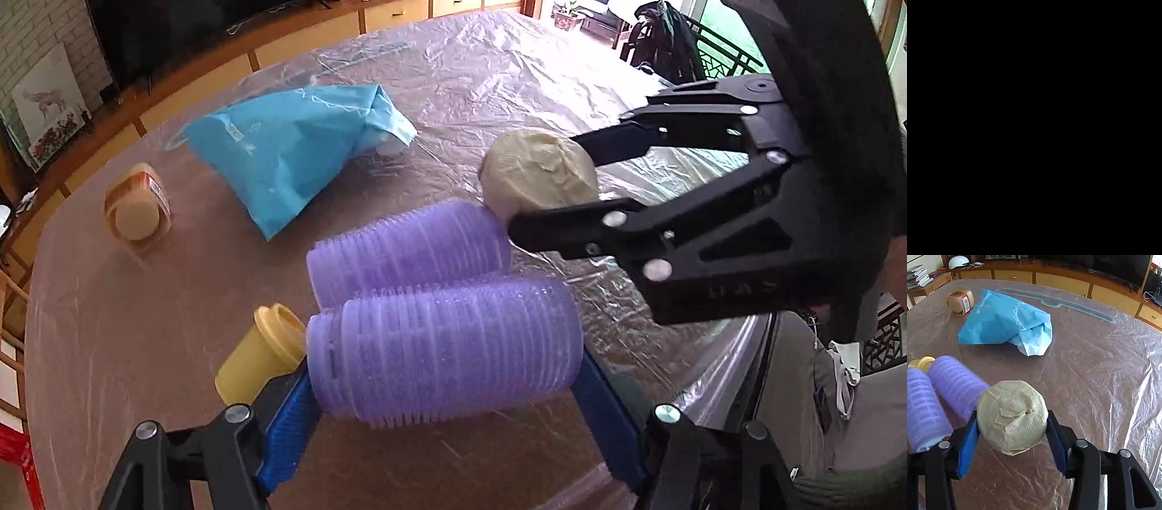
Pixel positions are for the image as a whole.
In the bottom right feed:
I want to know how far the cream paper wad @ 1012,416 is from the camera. approx. 0.098 m
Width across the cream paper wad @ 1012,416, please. approx. 0.049 m
